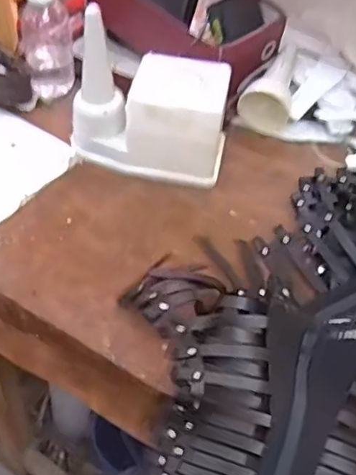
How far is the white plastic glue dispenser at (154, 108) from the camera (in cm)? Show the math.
Edges: (98, 5), (73, 148)
Physical size ≈ 18.1 cm
Apparent size = sqrt((98 - 73)^2 + (148 - 5)^2) = 145 px
Focal length ≈ 570 px
Depth = focal length * physical size / apparent size = 570 * 18.1 / 145 = 71.2 cm
